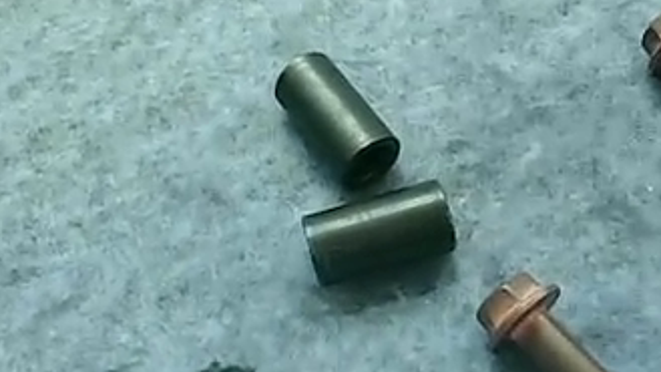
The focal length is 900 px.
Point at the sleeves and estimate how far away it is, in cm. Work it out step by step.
Position in the image: (338, 117)
Edges: (287, 63), (382, 175)
Span in the image = sqrt((382 - 287)^2 + (175 - 63)^2) = 147 px
Physical span ≈ 3.9 cm
Depth = focal length * physical span / span in the image = 900 * 3.9 / 147 = 23.9 cm
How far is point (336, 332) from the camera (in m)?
0.218
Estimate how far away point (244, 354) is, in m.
0.220
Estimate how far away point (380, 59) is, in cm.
25.3
